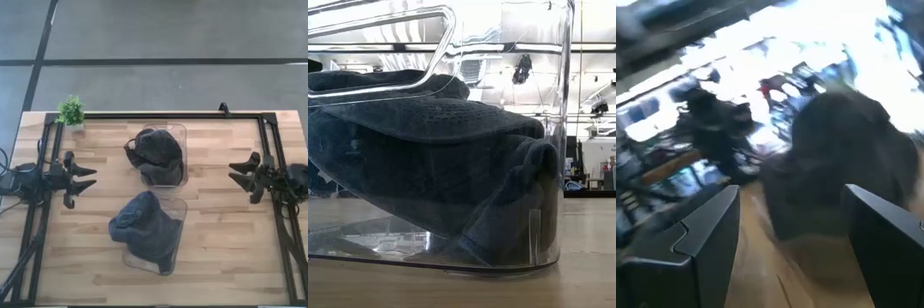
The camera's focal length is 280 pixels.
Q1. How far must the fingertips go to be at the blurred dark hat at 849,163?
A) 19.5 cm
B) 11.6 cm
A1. A

